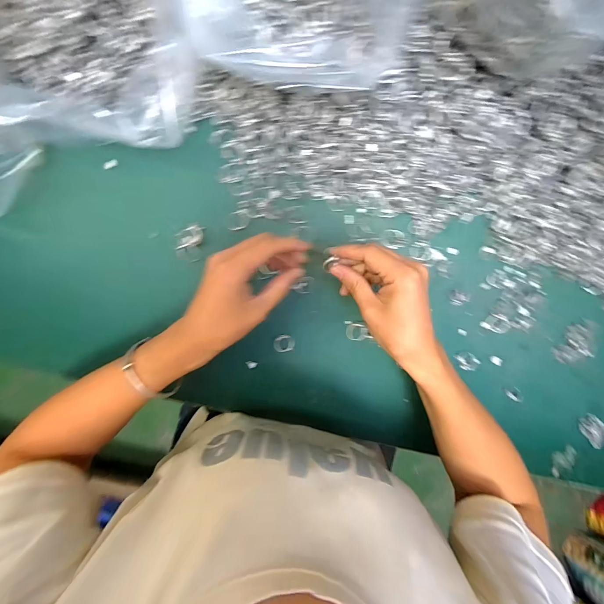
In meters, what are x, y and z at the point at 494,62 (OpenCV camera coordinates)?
(0.159, -0.198, 0.259)

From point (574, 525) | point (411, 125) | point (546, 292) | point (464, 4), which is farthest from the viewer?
point (574, 525)

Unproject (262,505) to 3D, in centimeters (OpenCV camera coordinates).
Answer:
(-2.7, 14.0, 21.5)

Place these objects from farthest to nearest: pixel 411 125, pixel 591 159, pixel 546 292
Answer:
pixel 546 292 → pixel 591 159 → pixel 411 125

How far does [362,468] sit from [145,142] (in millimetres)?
340

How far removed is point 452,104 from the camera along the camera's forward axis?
11.64 inches

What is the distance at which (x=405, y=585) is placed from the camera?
0.197 m

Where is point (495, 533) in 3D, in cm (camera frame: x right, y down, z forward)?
(15.9, 19.0, 25.6)

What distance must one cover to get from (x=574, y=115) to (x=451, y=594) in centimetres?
42.1

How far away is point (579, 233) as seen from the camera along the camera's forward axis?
0.361m

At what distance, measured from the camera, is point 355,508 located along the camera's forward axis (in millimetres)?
227

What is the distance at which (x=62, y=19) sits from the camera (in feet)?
0.809

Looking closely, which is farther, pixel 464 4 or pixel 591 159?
pixel 591 159

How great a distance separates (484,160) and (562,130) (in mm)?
70

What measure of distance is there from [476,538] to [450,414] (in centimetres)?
9.7

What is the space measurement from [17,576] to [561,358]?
22.13 inches

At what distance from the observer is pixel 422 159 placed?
332 mm

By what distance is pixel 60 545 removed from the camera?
0.198m

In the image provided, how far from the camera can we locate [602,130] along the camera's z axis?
30.4cm

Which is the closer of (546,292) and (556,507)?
(546,292)

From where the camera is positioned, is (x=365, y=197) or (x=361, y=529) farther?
(x=365, y=197)

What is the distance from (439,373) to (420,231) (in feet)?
0.582

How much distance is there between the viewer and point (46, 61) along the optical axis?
0.274 meters
